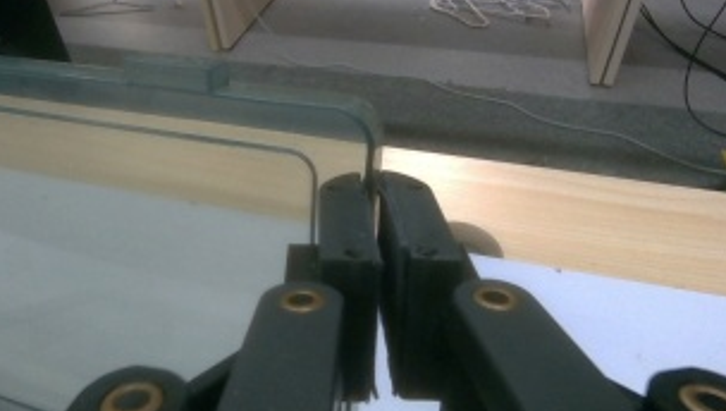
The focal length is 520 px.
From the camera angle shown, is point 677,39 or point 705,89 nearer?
point 705,89

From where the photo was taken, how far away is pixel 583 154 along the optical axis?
134.4 cm

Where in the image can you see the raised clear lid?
(94, 242)

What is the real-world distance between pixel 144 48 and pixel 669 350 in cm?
186.5

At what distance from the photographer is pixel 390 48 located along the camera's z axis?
5.641ft

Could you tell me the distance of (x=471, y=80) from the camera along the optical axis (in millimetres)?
1583

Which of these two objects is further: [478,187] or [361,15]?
[361,15]

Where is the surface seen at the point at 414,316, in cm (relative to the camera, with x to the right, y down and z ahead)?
(0.7, 1.6, 7.9)

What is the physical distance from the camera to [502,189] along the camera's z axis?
334 mm

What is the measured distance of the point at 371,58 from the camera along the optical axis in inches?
65.93

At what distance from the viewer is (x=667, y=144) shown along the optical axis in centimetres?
135.2

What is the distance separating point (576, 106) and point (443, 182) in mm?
1285

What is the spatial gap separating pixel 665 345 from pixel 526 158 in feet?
3.763

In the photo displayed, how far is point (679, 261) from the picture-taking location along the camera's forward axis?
294mm

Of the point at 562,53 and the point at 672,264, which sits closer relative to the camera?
the point at 672,264

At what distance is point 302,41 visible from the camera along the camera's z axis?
175.6cm

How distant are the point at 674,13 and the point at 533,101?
2.452ft

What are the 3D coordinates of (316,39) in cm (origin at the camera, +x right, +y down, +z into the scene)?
(-16.4, -57.7, 177.2)
